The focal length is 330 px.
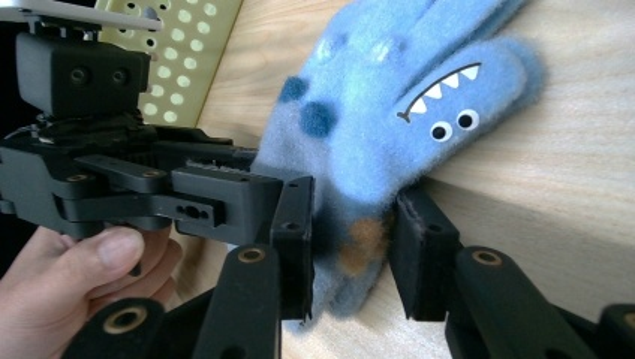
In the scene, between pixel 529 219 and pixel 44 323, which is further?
pixel 44 323

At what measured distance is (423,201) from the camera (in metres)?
0.080

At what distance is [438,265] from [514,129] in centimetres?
5.0

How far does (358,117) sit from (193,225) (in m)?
0.070

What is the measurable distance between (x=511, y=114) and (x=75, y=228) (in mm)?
153

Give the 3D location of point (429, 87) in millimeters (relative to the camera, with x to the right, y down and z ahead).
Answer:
(34, -28, 98)

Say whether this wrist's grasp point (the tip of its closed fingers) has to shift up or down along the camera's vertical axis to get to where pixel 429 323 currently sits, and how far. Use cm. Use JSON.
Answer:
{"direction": "down", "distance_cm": 3.6}

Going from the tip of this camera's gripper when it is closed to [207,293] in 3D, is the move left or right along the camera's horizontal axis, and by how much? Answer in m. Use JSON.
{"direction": "left", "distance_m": 0.031}

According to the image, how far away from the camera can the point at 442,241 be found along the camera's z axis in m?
0.066

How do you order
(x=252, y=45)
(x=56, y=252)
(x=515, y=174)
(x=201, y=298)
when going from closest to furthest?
1. (x=201, y=298)
2. (x=515, y=174)
3. (x=56, y=252)
4. (x=252, y=45)

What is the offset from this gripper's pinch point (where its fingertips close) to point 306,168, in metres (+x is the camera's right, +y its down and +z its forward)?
(-0.013, -0.011, 0.011)

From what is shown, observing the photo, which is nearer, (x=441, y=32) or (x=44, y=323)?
(x=441, y=32)

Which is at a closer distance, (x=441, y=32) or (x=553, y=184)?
(x=553, y=184)

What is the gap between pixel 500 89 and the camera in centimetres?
8.6

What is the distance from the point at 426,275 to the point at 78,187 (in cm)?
11.6

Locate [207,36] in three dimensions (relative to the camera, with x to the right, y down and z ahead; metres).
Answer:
(-0.087, -0.113, 0.257)

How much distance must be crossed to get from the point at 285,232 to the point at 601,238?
0.070 metres

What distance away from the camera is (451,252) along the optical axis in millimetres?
67

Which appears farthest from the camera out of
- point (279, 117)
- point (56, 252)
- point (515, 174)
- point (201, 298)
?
point (56, 252)

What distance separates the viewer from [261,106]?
20.0 centimetres

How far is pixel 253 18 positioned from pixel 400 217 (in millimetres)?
220

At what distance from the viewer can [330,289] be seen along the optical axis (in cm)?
10.6

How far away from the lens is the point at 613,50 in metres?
0.079

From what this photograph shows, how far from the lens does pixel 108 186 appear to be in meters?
0.120

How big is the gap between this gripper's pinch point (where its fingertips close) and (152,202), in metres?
0.067

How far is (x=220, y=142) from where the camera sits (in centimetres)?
17.5

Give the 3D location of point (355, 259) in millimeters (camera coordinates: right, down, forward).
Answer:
(12, 25, 103)
